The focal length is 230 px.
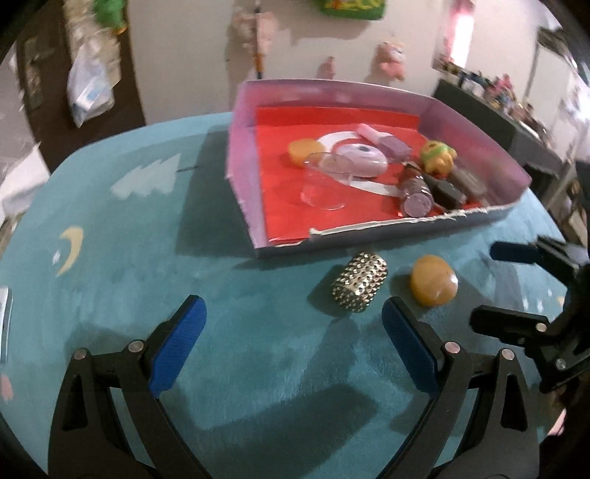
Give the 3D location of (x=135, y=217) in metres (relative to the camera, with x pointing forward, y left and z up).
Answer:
(0.175, 0.147, 0.017)

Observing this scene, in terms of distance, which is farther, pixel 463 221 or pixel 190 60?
pixel 190 60

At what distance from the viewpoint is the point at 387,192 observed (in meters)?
0.204

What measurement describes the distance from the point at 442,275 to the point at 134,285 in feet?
0.715

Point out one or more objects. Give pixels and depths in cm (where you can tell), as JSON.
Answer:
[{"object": "shallow box", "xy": [240, 147]}, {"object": "silver perforated cylinder", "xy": [360, 287], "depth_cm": 12.2}, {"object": "clear cup", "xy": [325, 181]}, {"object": "teal plush cloth", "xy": [148, 258], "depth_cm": 14.9}]

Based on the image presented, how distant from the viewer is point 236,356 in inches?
4.42

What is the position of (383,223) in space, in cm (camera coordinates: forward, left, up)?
(12.4, -5.2, 0.7)

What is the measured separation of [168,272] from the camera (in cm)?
14.3

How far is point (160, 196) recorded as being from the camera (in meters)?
0.194

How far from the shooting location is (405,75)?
3.313ft

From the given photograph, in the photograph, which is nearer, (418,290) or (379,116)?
(418,290)

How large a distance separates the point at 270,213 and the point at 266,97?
18.4cm

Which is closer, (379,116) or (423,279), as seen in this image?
(423,279)

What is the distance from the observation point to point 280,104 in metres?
0.267

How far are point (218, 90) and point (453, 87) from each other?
139.1 centimetres

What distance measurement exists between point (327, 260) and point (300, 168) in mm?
107

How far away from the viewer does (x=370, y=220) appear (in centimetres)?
17.7

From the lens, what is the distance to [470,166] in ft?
0.811
